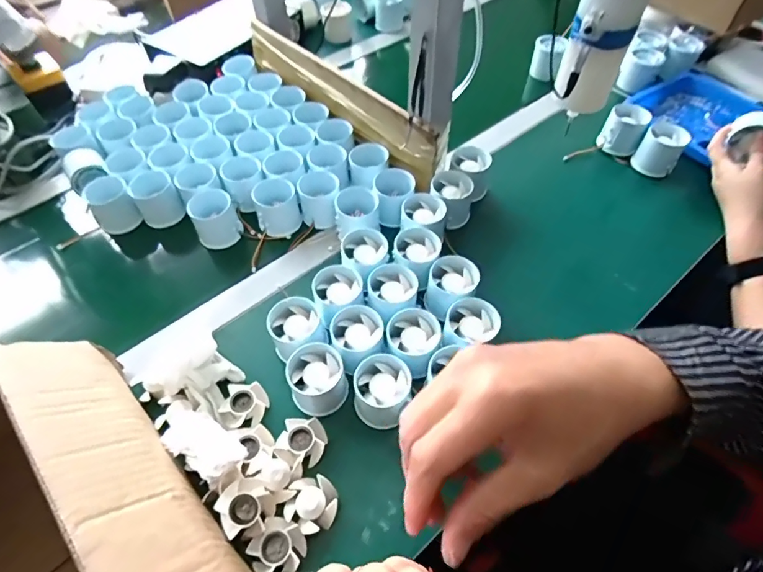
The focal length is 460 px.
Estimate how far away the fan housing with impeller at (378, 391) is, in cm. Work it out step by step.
Endpoints: (382, 353), (382, 430)
Physical span ≈ 7.2 cm
Apparent span = 430 - 353 = 77 px
Distance = focal length · physical span / apparent span = 460 · 7.2 / 77 = 43.0 cm
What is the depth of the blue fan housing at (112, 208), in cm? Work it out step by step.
Endpoints: (97, 178), (127, 233)
Physical span ≈ 8.1 cm
Apparent span = √((127 - 97)² + (233 - 178)²) = 63 px
Distance = focal length · physical span / apparent span = 460 · 8.1 / 63 = 59.1 cm
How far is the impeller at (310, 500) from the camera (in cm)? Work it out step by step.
Endpoints: (317, 474), (316, 533)
Physical span ≈ 4.9 cm
Apparent span = √((317 - 316)² + (533 - 474)²) = 59 px
Distance = focal length · physical span / apparent span = 460 · 4.9 / 59 = 38.2 cm
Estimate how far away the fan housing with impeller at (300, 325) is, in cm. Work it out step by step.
Endpoints: (281, 299), (303, 344)
Physical span ≈ 5.1 cm
Apparent span = √((303 - 281)² + (344 - 299)²) = 50 px
Distance = focal length · physical span / apparent span = 460 · 5.1 / 50 = 46.9 cm
